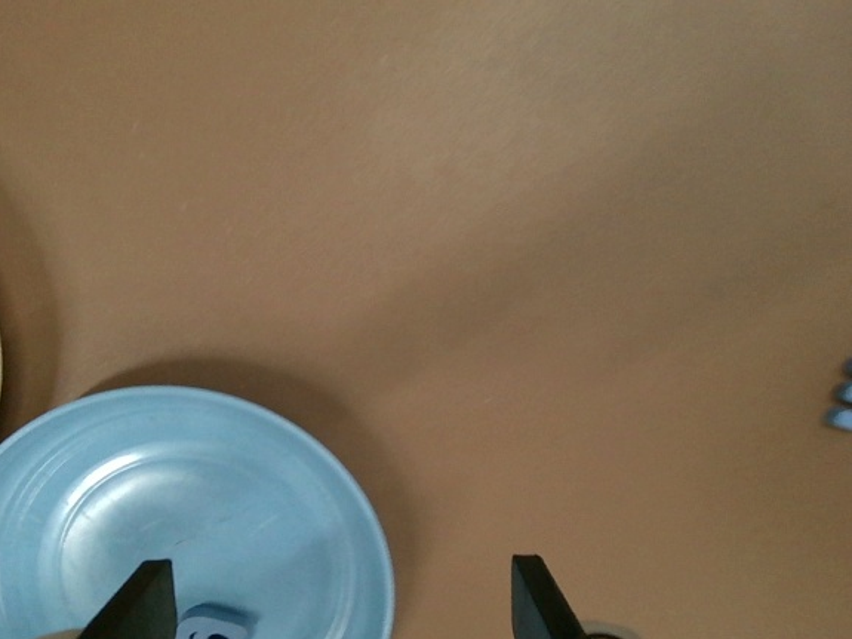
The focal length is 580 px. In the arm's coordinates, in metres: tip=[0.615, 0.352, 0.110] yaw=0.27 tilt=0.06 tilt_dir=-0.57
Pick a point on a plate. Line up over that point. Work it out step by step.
Plate: pixel (194, 478)
Spot straight below the gripper: (346, 446)
Offset right in the image ≈ -0.071 m
Offset up in the image ≈ -0.012 m
Image right, in the arm's axes = (cos(yaw), sin(yaw)) = (cos(0.27), sin(0.27)) = (0.964, 0.267)
Image up, in the arm's axes = (-sin(yaw), cos(yaw)) = (-0.267, 0.964)
Move = offset right · image right + offset up · image up = -0.071 · (0.964, 0.267) + (-0.012) · (-0.267, 0.964) = (-0.065, -0.031) m
New position = tip + move = (0.615, 0.352) + (-0.065, -0.031) = (0.550, 0.321) m
Length of the move = √((-0.065)² + (-0.031)²) = 0.072 m
Lined up before the move (within 0.02 m)? 0.072 ≥ 0.02, so no
